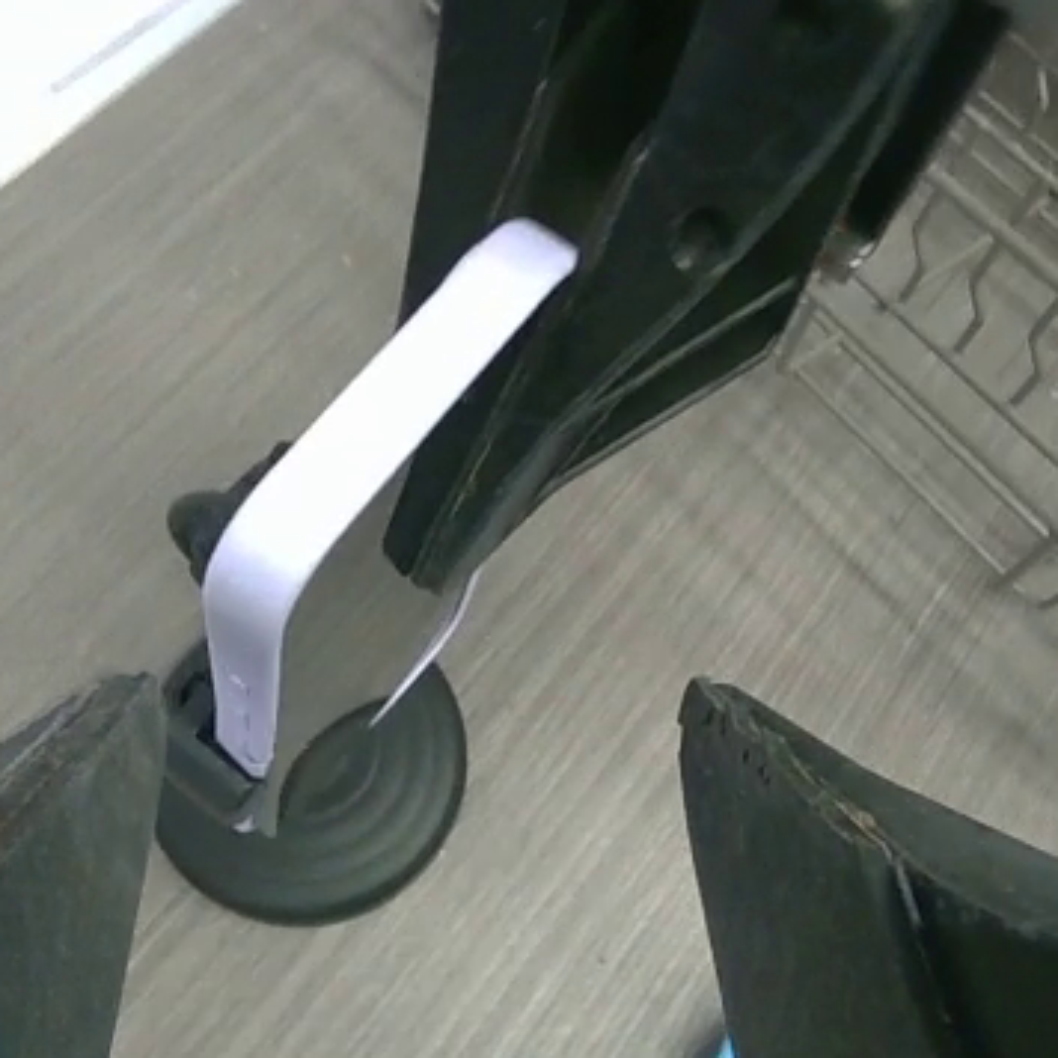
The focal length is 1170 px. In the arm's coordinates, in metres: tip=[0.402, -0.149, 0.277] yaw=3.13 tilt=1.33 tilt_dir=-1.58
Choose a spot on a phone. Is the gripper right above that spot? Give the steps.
Phone: at (358, 476)
Going straight down, the gripper lands at: (434, 964)
Error right in the picture ≈ -0.007 m
Error up in the picture ≈ 0.022 m
Picture right, in the arm's axes = (cos(yaw), sin(yaw)) = (cos(3.13), sin(3.13)) = (-1.000, 0.012)
Picture up, in the arm's axes = (-sin(yaw), cos(yaw)) = (-0.012, -1.000)
Move = error right · picture right + error up · picture up = -0.007 · (-1.000, 0.012) + 0.022 · (-0.012, -1.000) = (0.007, -0.022) m
New position = tip + move = (0.402, -0.149) + (0.007, -0.022) = (0.409, -0.171) m
Distance to move = √(0.007² + (-0.022)²) = 0.023 m
Lined up (within 0.02 m)? 0.023 ≥ 0.02, so no
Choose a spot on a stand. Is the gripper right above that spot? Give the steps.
Stand: at (331, 803)
Going straight down, the gripper lands at: (434, 964)
Error right in the picture ≈ -0.034 m
Error up in the picture ≈ 0.050 m
Picture right, in the arm's axes = (cos(yaw), sin(yaw)) = (cos(3.13), sin(3.13)) = (-1.000, 0.012)
Picture up, in the arm's axes = (-sin(yaw), cos(yaw)) = (-0.012, -1.000)
Move = error right · picture right + error up · picture up = -0.034 · (-1.000, 0.012) + 0.050 · (-0.012, -1.000) = (0.033, -0.050) m
New position = tip + move = (0.402, -0.149) + (0.033, -0.050) = (0.435, -0.199) m
Distance to move = √(0.033² + (-0.050)²) = 0.060 m
Lined up (within 0.02 m)? 0.060 ≥ 0.02, so no
